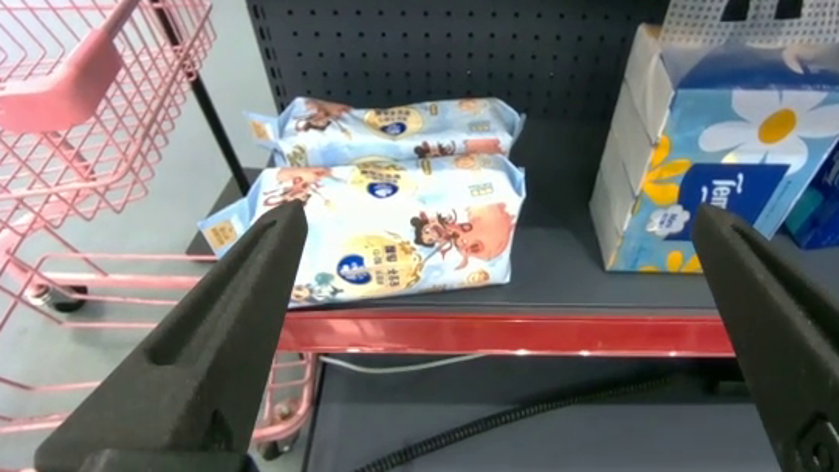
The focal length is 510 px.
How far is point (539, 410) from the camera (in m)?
0.81
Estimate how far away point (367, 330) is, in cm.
45.8
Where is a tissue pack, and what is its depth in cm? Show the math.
Location: (414, 218)
Opposite edges: (358, 165), (367, 298)
Size in pixels = √((367 − 358)² + (298 − 165)²) = 133 px
Actual size ≈ 11.4 cm
Distance = focal length × actual size ÷ size in pixels = 510 × 11.4 ÷ 133 = 43.7 cm
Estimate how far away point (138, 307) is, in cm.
101.2
